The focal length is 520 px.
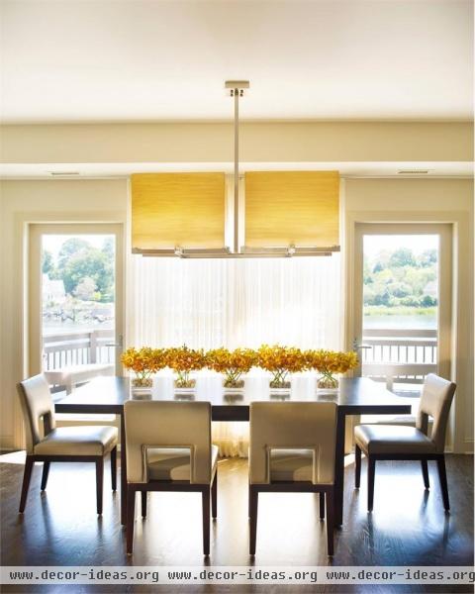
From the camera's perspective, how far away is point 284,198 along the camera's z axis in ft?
12.4

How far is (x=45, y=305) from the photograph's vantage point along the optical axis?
497cm

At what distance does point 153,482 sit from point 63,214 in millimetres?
2850

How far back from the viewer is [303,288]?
4680 mm

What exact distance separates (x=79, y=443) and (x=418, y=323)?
3144 millimetres

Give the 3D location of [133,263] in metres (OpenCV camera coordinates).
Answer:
(-0.94, -0.30, 4.72)

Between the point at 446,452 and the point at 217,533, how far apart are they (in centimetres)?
258

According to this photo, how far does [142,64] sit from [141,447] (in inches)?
86.8

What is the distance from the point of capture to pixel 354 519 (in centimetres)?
332

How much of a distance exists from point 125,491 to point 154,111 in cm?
267

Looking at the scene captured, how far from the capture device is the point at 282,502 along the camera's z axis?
11.7 ft

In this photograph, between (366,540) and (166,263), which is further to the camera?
(166,263)

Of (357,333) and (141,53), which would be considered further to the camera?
(357,333)

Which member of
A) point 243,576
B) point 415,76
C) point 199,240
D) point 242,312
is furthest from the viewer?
point 242,312

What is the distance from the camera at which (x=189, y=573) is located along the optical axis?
8.71 ft

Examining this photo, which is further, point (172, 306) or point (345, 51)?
point (172, 306)

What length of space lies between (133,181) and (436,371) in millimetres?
3174

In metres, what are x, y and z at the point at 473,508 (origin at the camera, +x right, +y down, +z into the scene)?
(1.57, 1.40, 3.48)

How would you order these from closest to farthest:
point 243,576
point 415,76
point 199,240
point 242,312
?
point 243,576 < point 415,76 < point 199,240 < point 242,312

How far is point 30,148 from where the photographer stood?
420 centimetres

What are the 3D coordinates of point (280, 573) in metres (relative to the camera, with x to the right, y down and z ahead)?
(0.22, 1.40, 2.66)

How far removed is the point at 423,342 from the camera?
484cm

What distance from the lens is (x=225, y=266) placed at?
15.5ft
